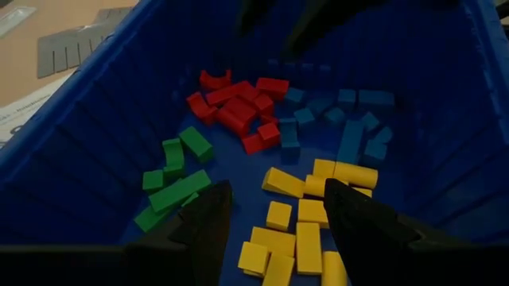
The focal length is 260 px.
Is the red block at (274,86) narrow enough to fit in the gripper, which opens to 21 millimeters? no
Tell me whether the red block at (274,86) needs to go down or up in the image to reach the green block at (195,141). down
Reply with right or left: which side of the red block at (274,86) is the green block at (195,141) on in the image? left
